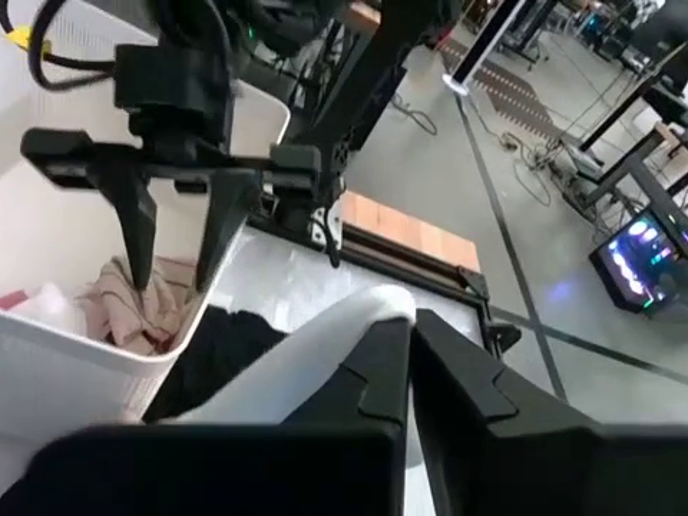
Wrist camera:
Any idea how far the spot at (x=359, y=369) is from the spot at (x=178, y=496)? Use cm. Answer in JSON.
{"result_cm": 4}

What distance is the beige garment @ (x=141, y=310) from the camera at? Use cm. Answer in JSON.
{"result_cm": 36}

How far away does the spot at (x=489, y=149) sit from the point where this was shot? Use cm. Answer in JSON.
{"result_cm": 374}

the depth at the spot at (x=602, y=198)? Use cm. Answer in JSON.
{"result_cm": 371}

